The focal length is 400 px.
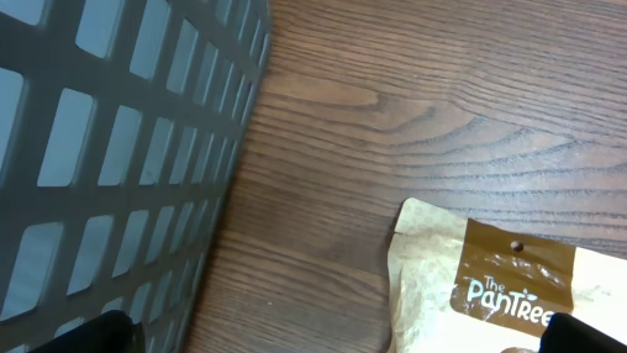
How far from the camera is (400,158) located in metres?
0.28

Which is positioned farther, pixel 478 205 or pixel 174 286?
pixel 478 205

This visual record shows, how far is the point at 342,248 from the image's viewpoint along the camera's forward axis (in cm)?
28.2

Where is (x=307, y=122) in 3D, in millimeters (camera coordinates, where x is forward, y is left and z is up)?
(290, 4, 38)

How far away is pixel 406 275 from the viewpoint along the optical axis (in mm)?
248

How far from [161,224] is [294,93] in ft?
0.47

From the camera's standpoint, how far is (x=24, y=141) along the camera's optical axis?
99 mm

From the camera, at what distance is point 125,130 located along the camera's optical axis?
0.14 metres

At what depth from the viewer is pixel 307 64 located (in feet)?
0.96

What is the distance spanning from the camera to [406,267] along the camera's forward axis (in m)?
0.25

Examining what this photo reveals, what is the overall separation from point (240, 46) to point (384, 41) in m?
0.11

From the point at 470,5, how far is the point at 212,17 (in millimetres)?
183

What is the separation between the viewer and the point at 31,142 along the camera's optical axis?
0.10 metres

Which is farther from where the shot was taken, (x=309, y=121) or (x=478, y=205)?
(x=309, y=121)

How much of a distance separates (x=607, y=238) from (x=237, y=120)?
0.25 metres

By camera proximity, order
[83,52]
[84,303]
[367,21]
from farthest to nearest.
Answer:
[367,21] → [84,303] → [83,52]

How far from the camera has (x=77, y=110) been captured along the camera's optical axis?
11.4 cm

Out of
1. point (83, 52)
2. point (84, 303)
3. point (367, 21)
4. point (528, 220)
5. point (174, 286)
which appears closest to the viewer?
point (83, 52)

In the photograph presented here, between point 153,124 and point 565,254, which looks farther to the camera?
point 565,254

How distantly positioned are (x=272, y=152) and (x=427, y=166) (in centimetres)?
11.1

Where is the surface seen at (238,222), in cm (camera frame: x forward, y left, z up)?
(29.7, 5.5, -3.4)

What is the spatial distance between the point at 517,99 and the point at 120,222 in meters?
0.25

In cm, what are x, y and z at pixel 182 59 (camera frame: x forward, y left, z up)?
(16.5, 5.3, 4.7)
